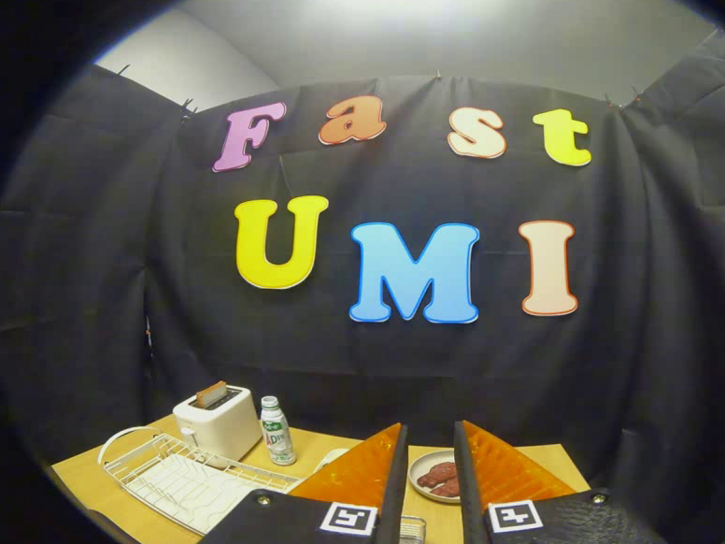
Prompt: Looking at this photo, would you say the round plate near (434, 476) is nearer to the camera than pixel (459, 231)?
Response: Yes.

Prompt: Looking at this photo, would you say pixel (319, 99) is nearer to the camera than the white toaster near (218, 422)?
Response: No.

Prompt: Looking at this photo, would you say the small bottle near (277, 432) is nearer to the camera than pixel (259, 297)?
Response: Yes.

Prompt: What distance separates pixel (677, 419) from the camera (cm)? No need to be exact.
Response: 37

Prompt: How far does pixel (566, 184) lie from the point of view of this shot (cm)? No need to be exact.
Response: 72

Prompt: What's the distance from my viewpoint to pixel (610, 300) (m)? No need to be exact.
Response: 0.64

